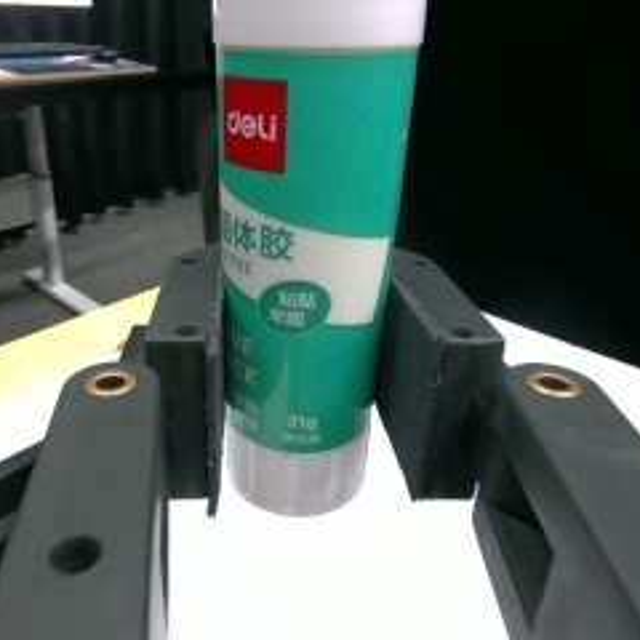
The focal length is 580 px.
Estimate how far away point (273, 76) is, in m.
0.076
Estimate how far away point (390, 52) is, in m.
0.075
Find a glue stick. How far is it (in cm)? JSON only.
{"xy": [316, 57], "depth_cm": 7.4}
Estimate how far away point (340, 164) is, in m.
0.080
